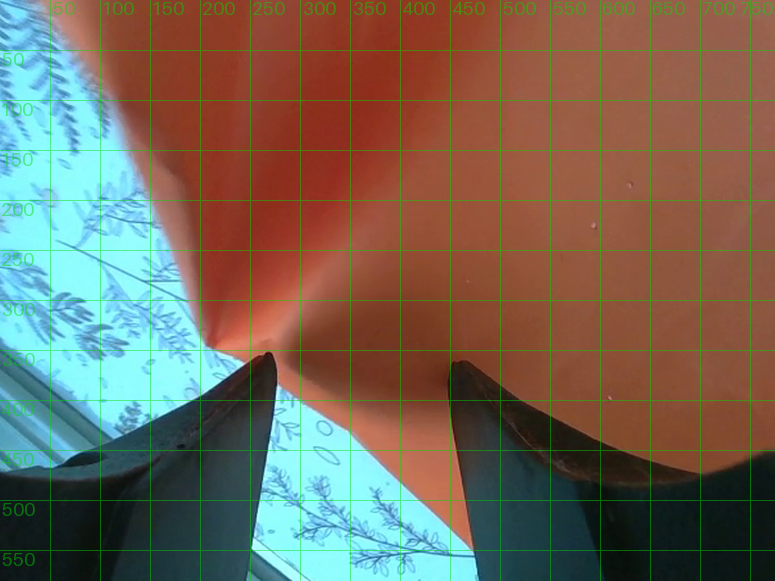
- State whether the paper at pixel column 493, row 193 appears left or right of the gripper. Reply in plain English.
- Aligning the TCP with the paper at pixel column 493, row 193 requires a shift to the right.
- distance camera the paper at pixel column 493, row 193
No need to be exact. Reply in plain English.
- Judging by eye, the paper at pixel column 493, row 193 is 141 millimeters from the camera.
